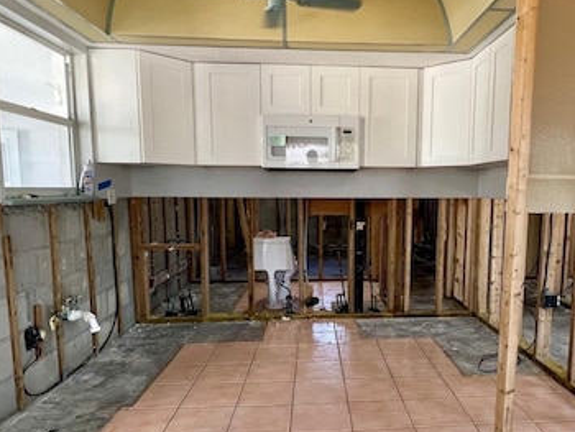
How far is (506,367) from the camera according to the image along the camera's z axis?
6.13ft

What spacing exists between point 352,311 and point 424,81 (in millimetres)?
2406

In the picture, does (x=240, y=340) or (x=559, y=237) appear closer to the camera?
(x=559, y=237)

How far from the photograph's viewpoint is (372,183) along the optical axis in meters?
4.58

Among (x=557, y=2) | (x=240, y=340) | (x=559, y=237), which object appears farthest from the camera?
(x=240, y=340)

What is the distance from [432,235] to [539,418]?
242 inches

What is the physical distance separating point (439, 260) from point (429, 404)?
7.23 feet

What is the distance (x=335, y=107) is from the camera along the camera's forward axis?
410cm

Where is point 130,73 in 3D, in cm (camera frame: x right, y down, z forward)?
(-117, -108, 396)

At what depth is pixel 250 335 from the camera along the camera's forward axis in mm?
4291

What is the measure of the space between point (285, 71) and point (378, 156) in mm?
1056

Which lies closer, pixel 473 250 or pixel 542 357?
pixel 542 357

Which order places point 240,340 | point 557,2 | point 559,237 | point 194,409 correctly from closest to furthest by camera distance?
point 557,2, point 194,409, point 559,237, point 240,340

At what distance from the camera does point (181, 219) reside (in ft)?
19.3

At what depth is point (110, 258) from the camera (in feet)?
14.3

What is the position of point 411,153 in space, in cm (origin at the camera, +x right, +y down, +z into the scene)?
(111, -54, 413)

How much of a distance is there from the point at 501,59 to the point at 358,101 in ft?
4.25

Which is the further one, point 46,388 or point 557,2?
point 46,388

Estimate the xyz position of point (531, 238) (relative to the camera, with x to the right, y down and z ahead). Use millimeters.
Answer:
(3531, 332, 6414)

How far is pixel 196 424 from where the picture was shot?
2.67 meters

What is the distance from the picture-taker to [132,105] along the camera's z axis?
3.98 meters

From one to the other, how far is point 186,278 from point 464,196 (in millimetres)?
3762

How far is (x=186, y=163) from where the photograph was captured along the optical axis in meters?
4.22
